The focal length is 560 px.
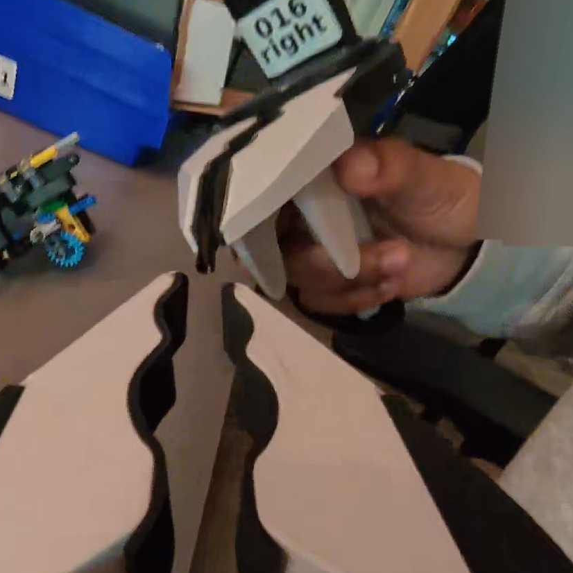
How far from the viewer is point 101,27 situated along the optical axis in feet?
1.415

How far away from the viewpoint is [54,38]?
437 mm

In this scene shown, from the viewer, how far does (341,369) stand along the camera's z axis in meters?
0.102

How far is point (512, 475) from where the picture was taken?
268 mm

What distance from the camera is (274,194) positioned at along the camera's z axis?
154 mm

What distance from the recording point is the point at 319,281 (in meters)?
0.255

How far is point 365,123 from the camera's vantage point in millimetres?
189
